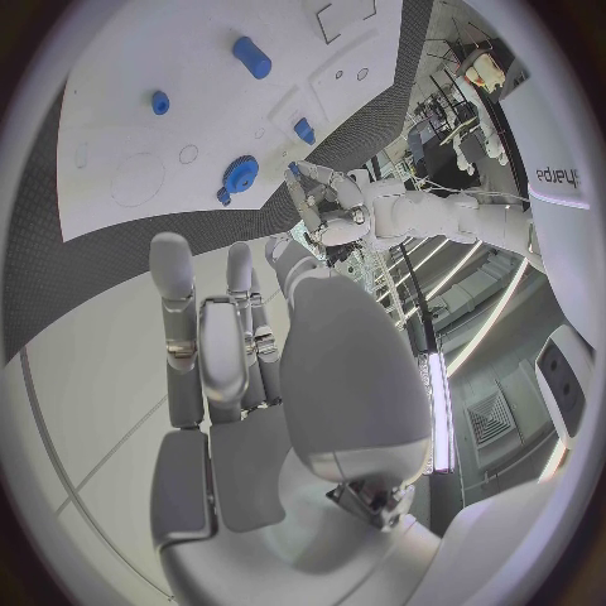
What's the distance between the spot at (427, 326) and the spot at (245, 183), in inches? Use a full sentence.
Taking depth into account, the spot at (427, 326) and the spot at (245, 183) are 28.9 in apart.
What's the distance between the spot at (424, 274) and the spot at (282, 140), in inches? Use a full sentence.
Taking depth into account, the spot at (424, 274) and the spot at (282, 140) are 128.8 in apart.
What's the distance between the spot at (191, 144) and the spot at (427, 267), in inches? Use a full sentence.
Taking depth into account, the spot at (191, 144) and the spot at (427, 267) are 134.3 in apart.
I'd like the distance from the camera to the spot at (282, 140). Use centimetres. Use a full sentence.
The camera is separated from the spot at (282, 140) by 23.2 cm.
